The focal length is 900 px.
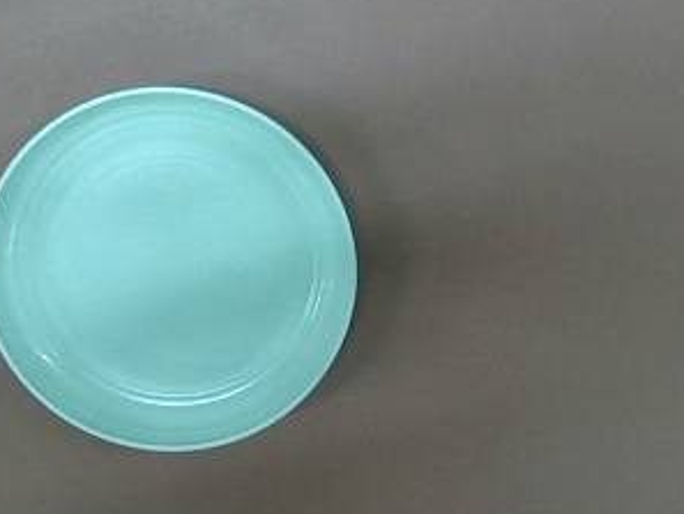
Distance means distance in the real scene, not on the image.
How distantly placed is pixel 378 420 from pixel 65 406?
0.577ft

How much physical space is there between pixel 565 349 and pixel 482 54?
173 millimetres

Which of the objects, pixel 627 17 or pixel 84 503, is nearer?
pixel 627 17

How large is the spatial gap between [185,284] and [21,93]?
0.13 meters

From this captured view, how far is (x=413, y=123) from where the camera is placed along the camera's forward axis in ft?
1.57

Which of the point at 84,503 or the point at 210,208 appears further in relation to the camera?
the point at 84,503

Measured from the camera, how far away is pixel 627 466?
538 mm

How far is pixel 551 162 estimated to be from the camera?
489mm

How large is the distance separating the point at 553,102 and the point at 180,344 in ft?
0.79

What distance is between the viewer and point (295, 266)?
0.49 m

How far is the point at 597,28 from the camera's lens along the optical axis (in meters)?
0.47

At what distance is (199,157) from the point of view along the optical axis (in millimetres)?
468

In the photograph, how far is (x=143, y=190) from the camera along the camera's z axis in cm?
47.1

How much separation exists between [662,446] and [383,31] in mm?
289

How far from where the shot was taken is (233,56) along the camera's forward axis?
1.514 ft

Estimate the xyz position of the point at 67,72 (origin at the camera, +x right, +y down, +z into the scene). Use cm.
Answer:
(-14.4, -9.7, 45.7)

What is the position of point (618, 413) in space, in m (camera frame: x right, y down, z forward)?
(0.158, 0.089, 0.529)

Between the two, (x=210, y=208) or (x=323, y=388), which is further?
(x=323, y=388)

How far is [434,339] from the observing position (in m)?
0.51

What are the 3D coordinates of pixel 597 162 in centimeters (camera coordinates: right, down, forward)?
(13.7, -5.1, 49.1)

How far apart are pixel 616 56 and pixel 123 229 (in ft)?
0.91
